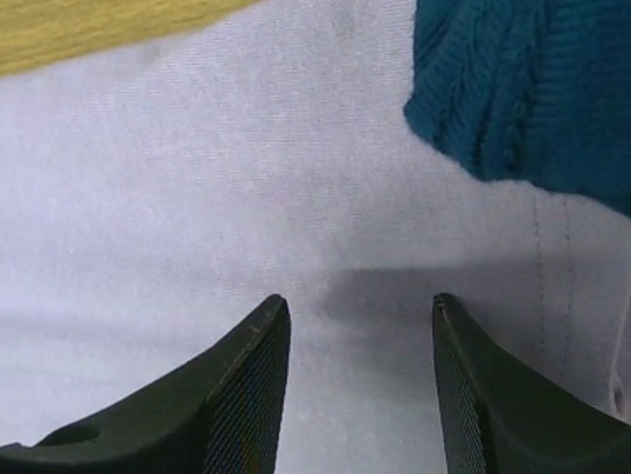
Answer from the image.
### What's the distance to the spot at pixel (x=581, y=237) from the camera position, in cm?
13.0 centimetres

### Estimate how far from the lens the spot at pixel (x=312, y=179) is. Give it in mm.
160 millimetres

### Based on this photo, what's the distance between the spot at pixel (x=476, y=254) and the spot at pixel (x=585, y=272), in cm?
2.4 centimetres

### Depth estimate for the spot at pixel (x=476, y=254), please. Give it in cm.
14.3 centimetres

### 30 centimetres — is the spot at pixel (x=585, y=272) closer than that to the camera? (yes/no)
yes

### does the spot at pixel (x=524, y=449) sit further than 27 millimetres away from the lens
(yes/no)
yes

